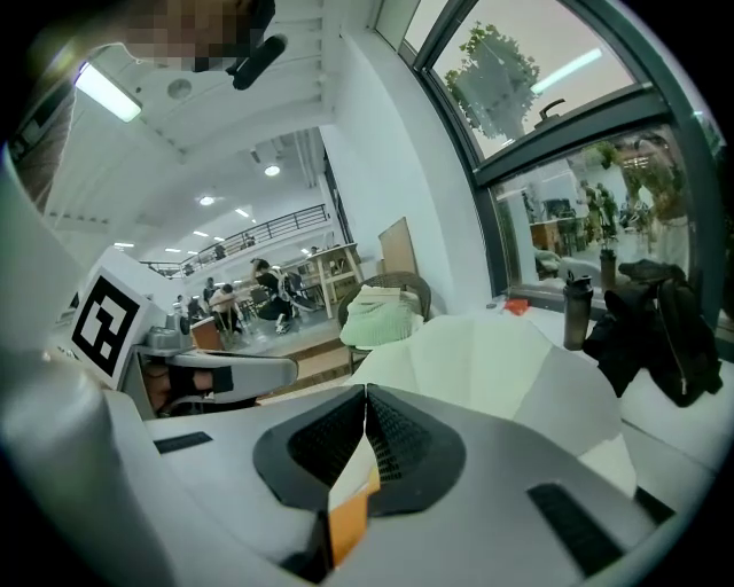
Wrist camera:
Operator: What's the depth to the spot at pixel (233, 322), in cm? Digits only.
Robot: 255
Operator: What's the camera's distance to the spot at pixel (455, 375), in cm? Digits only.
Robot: 49
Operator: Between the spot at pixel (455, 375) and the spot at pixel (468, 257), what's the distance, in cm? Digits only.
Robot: 56
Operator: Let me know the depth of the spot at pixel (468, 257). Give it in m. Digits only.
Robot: 0.76
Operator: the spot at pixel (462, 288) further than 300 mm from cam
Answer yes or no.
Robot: Yes
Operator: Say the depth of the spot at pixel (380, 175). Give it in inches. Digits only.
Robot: 43
